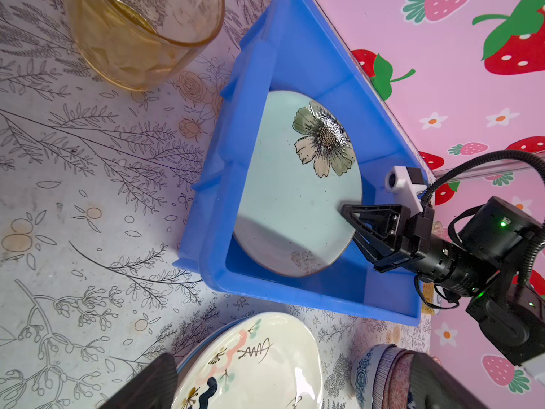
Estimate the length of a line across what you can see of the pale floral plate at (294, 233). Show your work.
True span ~ 20.4 cm
Edge pixels: (283, 275), (323, 107)
Span in pixels = sqrt((323 - 283)**2 + (275 - 107)**2) = 173 px
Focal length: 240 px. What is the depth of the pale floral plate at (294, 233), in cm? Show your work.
Distance from the camera = focal length * true span / span in pixels = 240 * 20.4 / 173 = 28.3 cm
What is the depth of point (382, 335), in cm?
50.1
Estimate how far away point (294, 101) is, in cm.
28.3
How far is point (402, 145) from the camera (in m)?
0.368
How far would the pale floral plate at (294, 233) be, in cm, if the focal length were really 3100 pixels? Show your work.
Distance from the camera = focal length * true span / span in pixels = 3100 * 20.4 / 173 = 365.5 cm
